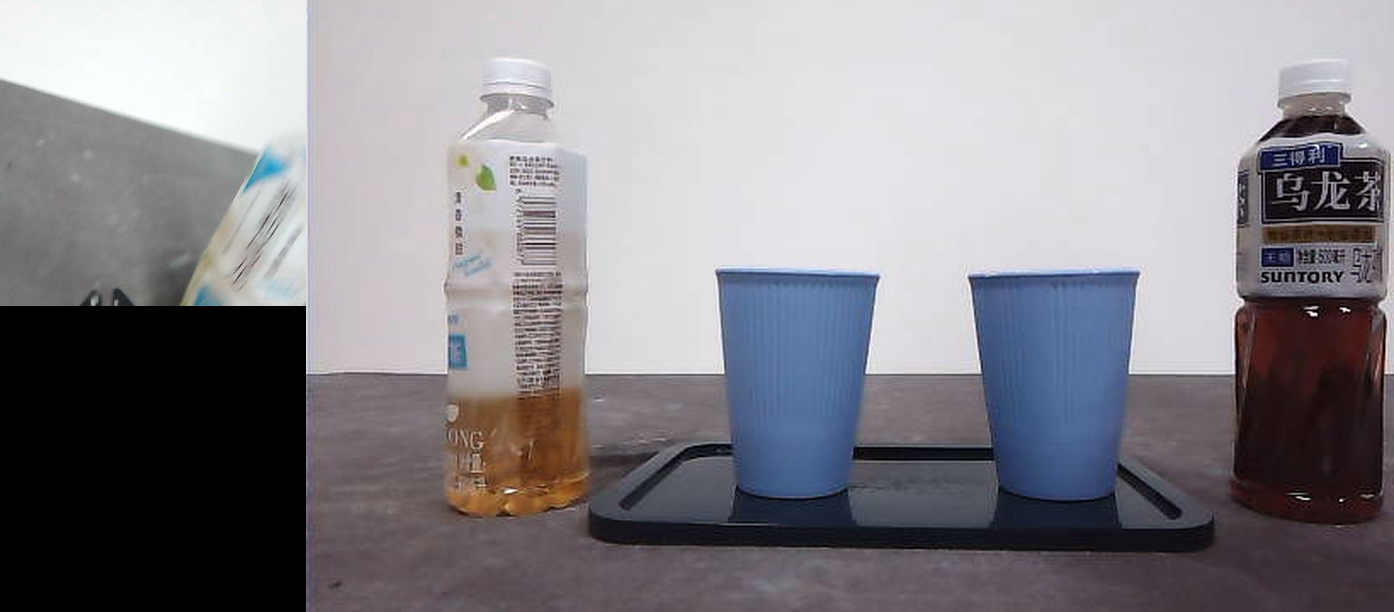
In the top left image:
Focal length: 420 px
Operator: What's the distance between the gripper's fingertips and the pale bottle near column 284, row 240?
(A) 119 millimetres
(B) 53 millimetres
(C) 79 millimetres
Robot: (A) 119 millimetres
